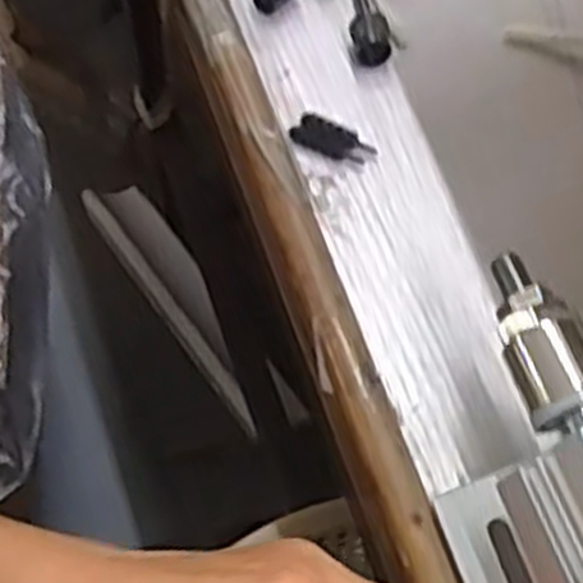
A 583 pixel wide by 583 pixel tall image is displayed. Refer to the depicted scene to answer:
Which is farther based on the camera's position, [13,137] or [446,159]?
[13,137]

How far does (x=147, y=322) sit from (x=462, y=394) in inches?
32.51

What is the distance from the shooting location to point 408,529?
38.1 cm

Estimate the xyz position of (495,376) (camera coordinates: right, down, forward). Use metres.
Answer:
(0.085, 0.036, 0.423)

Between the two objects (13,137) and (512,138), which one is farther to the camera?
(13,137)

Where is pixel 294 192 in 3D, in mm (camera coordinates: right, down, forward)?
(1, -42, 440)

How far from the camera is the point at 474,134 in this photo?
469 mm

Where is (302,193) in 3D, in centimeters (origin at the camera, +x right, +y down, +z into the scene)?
(0.5, -4.2, 44.0)

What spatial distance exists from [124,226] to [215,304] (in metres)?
0.14

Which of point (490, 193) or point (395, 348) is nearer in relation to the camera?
point (395, 348)

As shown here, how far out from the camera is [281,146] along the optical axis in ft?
1.48

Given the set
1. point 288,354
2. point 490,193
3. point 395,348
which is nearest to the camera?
point 395,348

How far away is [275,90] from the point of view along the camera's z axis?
0.48 m

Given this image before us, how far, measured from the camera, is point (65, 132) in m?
1.24

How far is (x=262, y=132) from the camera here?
451 mm

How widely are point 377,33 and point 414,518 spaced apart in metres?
0.22

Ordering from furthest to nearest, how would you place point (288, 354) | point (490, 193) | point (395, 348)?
1. point (288, 354)
2. point (490, 193)
3. point (395, 348)

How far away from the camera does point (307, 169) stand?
1.495 ft

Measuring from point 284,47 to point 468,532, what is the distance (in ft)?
0.80

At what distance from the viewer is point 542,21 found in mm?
479

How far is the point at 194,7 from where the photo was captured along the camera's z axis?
1.592ft

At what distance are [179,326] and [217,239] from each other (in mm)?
112

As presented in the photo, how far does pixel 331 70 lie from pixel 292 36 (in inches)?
1.06
